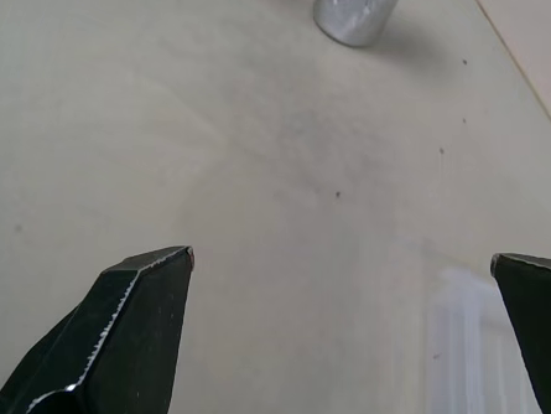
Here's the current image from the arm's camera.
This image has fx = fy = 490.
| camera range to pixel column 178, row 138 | 9.0 in. |
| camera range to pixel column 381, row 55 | 12.6 in. |
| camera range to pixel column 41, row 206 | 7.3 in. |
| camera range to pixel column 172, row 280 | 3.6 in. |
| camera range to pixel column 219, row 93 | 9.9 in. |
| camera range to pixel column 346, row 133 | 10.5 in. |
